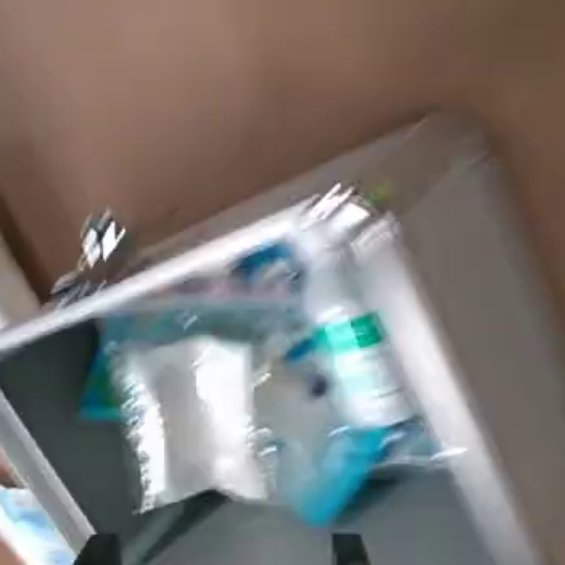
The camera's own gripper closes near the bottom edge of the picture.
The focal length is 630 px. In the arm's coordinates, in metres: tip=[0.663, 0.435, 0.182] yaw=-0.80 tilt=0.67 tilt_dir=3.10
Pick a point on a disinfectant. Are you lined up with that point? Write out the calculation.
Disinfectant: pixel (366, 366)
Spot straight below the gripper: (438, 275)
Error right in the image ≈ -0.011 m
Error up in the image ≈ -0.020 m
Image right, in the arm's axes = (cos(yaw), sin(yaw)) = (cos(-0.80), sin(-0.80)) = (0.697, -0.717)
Image up, in the arm's axes = (-sin(yaw), cos(yaw)) = (0.717, 0.697)
Move = error right * image right + error up * image up = -0.011 * (0.697, -0.717) + (-0.020) * (0.717, 0.697) = (-0.022, -0.006) m
Target = tip + move = (0.663, 0.435) + (-0.022, -0.006) = (0.641, 0.429) m
Length of the move = sqrt((-0.022)^2 + (-0.006)^2) = 0.023 m
Lined up (within 0.02 m)? 0.023 >= 0.02, so no
